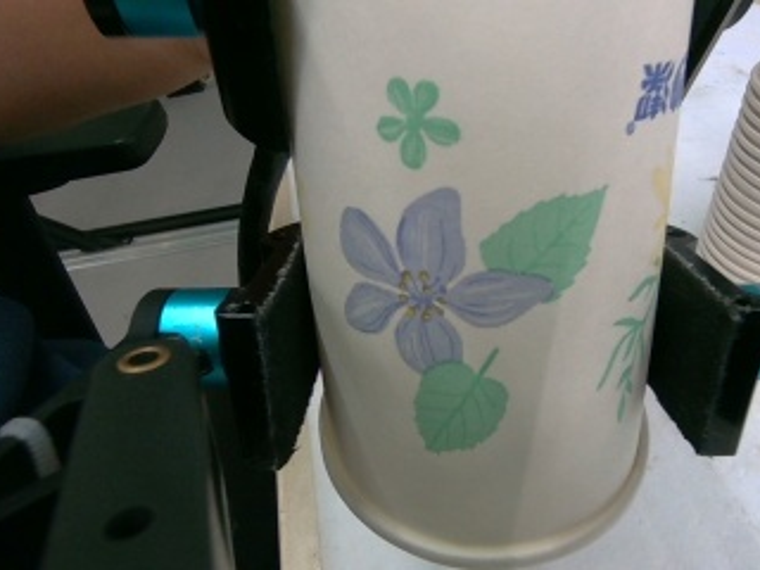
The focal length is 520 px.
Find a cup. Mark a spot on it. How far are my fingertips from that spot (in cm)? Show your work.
Where the fingertips would meet: pixel (472, 314), depth ≈ 11.2 cm
Cup: pixel (464, 179), depth ≈ 6.4 cm
Ahead = object depth - fingertip depth = 6.4 - 11.2 = -4.8 cm
Right of the fingertips ≈ -0.5 cm
Down from the fingertips ≈ -2.0 cm
Straight-line distance = √(ahead² + right² + down²) = √((-4.8)² + (-0.5)² + (-2.0)²) = 5.2 cm
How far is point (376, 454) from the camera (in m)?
0.088
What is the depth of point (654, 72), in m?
0.064
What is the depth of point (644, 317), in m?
0.083
